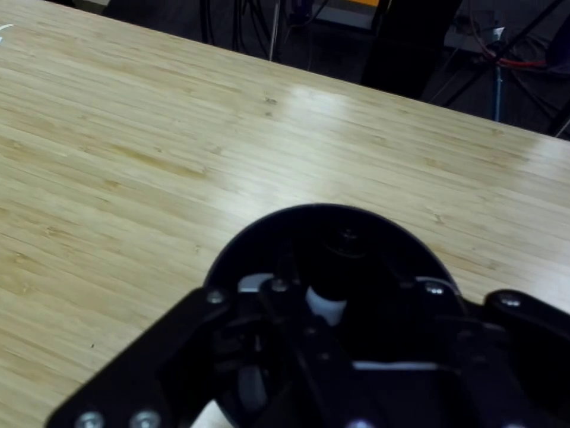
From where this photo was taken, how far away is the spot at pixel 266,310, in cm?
11.6 centimeters.
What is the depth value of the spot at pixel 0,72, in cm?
34.8 centimeters.
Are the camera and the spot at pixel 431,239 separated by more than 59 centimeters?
Nope.
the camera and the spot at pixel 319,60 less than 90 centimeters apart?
Nope.
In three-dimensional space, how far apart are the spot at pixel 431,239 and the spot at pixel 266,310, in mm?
211 millimeters.
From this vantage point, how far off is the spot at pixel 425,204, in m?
0.314 meters.
